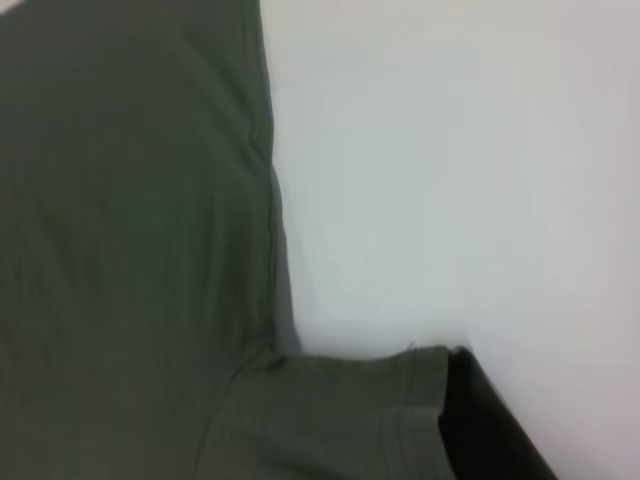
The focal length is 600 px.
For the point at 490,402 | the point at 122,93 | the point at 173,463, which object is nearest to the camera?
the point at 490,402

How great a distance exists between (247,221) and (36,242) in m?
0.18

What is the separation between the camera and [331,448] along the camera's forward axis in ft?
0.93

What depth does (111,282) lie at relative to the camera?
0.39 meters

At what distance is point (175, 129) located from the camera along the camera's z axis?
426 mm

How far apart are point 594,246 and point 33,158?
41.7cm

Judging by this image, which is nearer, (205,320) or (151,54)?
(205,320)

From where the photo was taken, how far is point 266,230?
1.174ft

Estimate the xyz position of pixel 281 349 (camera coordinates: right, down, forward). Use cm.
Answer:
(-2.4, 5.8, 32.7)

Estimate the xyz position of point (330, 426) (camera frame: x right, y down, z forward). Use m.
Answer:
(0.002, 0.087, 0.287)

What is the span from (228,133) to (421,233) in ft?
0.52

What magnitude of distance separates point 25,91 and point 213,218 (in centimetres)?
27.2

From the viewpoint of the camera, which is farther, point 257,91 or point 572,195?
point 257,91

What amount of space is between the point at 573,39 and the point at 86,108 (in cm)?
35.7

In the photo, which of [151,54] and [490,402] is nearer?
[490,402]

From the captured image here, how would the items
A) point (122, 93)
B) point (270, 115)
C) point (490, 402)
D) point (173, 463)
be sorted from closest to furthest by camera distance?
point (490, 402)
point (173, 463)
point (270, 115)
point (122, 93)

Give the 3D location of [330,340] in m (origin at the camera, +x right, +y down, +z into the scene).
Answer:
(0.002, 0.051, 0.315)

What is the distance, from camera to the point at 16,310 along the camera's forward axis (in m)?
0.43

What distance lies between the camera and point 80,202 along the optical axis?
0.44 metres

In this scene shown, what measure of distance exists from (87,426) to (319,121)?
0.23 metres

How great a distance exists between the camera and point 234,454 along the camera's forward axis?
306 millimetres

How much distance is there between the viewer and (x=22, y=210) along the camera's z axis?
46.4cm

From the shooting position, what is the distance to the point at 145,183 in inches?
16.42
